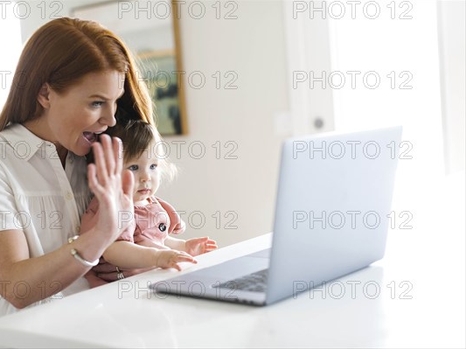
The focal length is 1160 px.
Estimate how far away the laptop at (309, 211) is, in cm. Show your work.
Edges: (149, 287), (393, 193)
True span ≈ 36.2 cm
Span in the image = √((393 - 149)² + (287 - 193)²) = 261 px
Depth = focal length · true span / span in the image = 1160 · 36.2 / 261 = 160.9 cm
